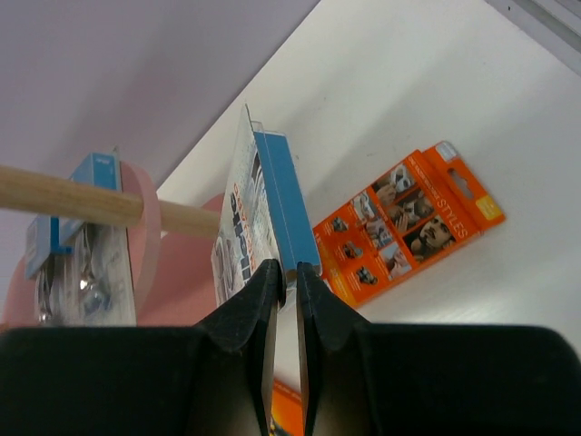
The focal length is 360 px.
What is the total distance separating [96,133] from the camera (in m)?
0.527

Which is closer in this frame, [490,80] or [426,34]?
[490,80]

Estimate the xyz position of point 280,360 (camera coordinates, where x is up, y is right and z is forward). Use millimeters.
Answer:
(-175, -10, 434)

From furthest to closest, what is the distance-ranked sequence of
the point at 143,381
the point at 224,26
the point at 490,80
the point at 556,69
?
1. the point at 224,26
2. the point at 490,80
3. the point at 556,69
4. the point at 143,381

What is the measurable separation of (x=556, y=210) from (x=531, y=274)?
56 millimetres

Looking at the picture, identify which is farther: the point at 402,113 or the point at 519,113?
the point at 402,113

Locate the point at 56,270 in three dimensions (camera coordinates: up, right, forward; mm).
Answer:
(-57, -250, 381)

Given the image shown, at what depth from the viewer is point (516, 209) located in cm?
30.6

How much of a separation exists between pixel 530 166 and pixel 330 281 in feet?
0.692

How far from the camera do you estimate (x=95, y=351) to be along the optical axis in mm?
32

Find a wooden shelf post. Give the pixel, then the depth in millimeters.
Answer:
[73,195], 272 millimeters

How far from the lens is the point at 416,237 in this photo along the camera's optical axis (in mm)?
330

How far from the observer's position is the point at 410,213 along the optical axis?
0.337 metres

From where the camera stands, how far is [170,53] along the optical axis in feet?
1.541

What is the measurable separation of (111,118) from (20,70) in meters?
0.118

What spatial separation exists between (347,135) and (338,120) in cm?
2.7

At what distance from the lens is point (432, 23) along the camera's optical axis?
381 mm

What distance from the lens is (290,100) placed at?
491 mm
